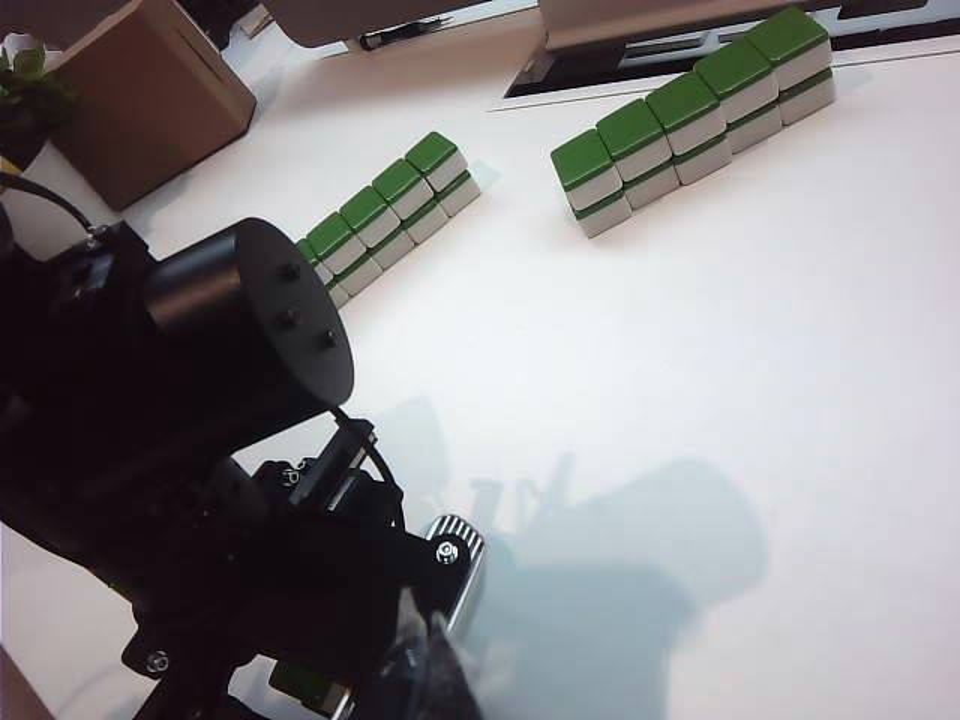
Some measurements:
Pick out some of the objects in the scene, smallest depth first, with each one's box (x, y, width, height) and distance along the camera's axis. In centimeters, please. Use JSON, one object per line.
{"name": "green potted plant", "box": [0, 45, 76, 125], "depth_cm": 75.9}
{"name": "brown cardboard box", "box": [54, 0, 201, 210], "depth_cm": 83.0}

